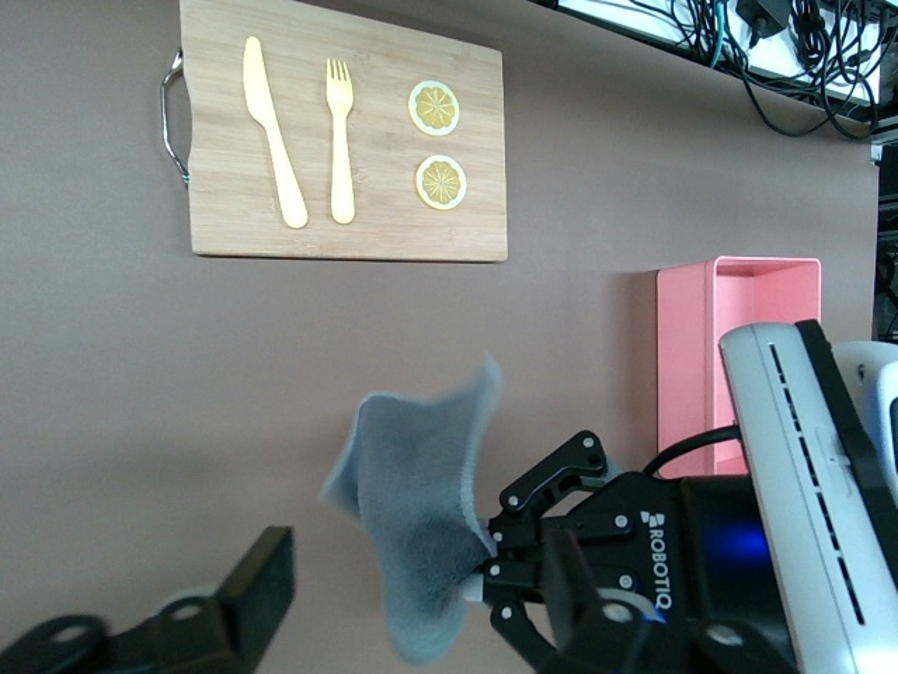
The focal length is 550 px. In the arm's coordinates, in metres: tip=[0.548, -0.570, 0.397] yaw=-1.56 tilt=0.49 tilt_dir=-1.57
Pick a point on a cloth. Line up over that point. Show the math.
Cloth: at (414, 520)
Where the gripper would land: (242, 377)
Error right in the picture ≈ 0.020 m
Error up in the picture ≈ -0.013 m
Picture right, in the arm's axes = (cos(yaw), sin(yaw)) = (cos(-1.56), sin(-1.56)) = (0.011, -1.000)
Picture up, in the arm's axes = (-sin(yaw), cos(yaw)) = (1.000, 0.011)
Move = error right * picture right + error up * picture up = 0.020 * (0.011, -1.000) + (-0.013) * (1.000, 0.011) = (-0.013, -0.020) m
New position = tip + move = (0.548, -0.570) + (-0.013, -0.020) = (0.535, -0.590) m
Length of the move = sqrt((-0.013)^2 + (-0.020)^2) = 0.024 m
Lined up to begin with (within 0.02 m)? 0.024 >= 0.02, so no
